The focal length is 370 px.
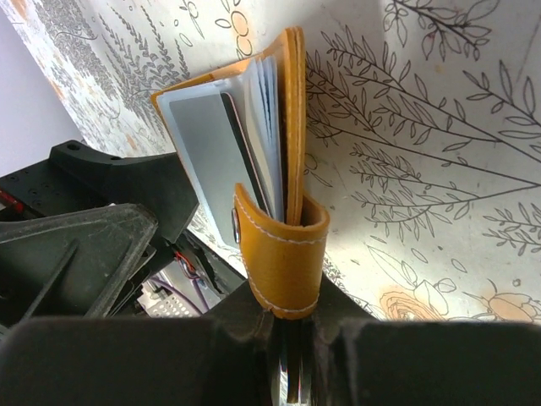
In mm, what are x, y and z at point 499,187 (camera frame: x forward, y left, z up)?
(92, -60, 4)

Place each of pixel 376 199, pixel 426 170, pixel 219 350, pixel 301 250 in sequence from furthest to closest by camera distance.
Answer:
pixel 376 199
pixel 426 170
pixel 301 250
pixel 219 350

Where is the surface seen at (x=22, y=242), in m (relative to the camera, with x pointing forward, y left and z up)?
(0.161, 0.106, -0.017)

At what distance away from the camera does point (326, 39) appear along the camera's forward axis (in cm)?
10.9

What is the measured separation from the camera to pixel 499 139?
0.085 m

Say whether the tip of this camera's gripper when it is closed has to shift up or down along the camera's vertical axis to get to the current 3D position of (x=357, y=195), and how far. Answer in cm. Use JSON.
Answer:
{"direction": "up", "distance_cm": 2.3}

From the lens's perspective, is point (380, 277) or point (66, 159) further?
point (66, 159)

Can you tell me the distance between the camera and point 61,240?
0.158 m

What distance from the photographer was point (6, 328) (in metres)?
0.160

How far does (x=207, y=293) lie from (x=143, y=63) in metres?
0.365

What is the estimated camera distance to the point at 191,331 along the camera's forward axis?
1.31 inches

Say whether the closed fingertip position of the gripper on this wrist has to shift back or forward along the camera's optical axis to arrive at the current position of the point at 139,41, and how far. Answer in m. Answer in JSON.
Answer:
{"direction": "forward", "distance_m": 0.066}

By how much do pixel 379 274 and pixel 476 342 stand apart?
0.445ft

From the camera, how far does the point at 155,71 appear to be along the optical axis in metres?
0.224

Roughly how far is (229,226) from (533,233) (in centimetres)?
14.1

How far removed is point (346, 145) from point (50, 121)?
24.45 inches

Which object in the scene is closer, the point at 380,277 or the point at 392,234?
the point at 392,234

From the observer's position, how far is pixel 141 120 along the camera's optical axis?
305 millimetres

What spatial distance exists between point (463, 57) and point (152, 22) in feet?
0.529

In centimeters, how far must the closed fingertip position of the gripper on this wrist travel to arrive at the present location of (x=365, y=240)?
3.3

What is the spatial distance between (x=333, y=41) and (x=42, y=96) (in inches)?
24.23

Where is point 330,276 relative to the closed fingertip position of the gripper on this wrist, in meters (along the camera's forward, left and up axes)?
(0.052, -0.024, -0.020)

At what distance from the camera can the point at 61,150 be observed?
248 mm

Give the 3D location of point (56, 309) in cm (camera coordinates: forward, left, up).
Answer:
(16.7, 9.5, -4.8)

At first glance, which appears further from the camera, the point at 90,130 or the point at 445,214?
the point at 90,130

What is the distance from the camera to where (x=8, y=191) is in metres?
0.220

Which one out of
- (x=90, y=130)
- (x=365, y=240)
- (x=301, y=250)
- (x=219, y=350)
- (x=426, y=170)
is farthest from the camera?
(x=90, y=130)
